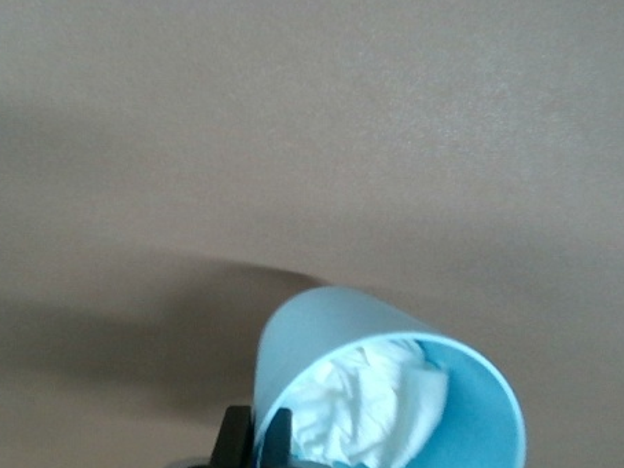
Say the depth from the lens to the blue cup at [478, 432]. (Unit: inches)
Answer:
roughly 6.5 inches
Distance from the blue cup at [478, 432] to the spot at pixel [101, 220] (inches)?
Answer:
roughly 6.2 inches
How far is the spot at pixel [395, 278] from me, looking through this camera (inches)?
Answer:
roughly 9.3 inches
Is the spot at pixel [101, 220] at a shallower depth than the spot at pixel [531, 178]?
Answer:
yes
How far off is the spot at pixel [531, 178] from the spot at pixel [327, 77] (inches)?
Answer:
roughly 4.0 inches
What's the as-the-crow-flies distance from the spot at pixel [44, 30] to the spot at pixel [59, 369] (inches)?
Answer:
roughly 5.2 inches
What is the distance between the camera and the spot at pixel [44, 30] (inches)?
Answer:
roughly 7.5 inches
